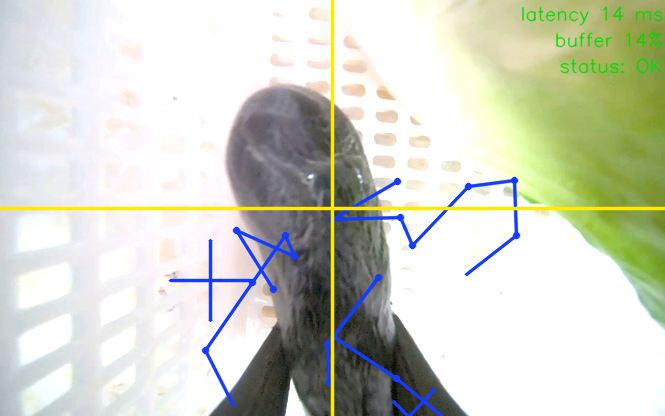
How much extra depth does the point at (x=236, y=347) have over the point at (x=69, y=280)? 0.042 m
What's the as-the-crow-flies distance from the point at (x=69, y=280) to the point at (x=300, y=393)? 0.074 m
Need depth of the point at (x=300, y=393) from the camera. 0.070 m
